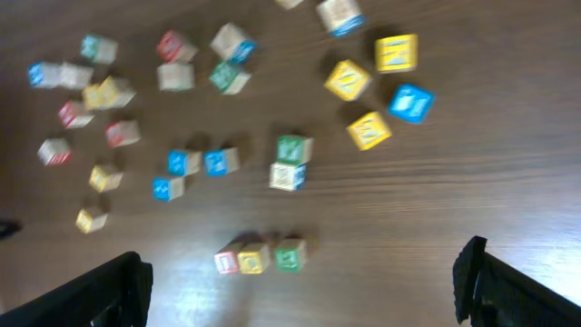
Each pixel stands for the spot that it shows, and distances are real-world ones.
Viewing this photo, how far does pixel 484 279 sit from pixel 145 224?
51.5cm

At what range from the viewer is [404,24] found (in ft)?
1.005

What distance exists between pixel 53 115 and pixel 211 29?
1.229 feet

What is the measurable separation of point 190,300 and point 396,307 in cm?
32.7

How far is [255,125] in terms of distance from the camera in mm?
389

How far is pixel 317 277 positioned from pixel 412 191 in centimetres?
17.0

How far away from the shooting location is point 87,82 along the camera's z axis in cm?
47.8

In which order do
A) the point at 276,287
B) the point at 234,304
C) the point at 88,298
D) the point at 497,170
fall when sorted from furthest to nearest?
the point at 234,304 → the point at 276,287 → the point at 497,170 → the point at 88,298

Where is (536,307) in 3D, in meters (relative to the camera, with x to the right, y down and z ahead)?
(0.054, 0.031, 0.063)

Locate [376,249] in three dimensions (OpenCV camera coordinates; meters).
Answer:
(0.108, 0.105, 0.358)

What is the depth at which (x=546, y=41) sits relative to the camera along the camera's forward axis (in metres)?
0.267

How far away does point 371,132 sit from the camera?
30.8cm

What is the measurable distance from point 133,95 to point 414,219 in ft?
1.434

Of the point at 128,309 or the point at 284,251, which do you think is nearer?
the point at 128,309

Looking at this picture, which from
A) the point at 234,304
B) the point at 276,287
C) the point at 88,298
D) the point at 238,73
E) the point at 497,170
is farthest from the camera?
the point at 234,304

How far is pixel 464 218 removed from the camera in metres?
0.316

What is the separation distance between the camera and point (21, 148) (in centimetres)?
59.0

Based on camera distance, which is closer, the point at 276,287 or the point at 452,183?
the point at 452,183

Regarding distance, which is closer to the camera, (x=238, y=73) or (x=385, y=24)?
(x=385, y=24)

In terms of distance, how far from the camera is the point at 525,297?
0.066 meters

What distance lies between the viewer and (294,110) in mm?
366

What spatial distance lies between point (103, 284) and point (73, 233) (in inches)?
25.07

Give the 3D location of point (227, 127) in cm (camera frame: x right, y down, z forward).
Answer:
(-8.3, -4.9, 40.5)
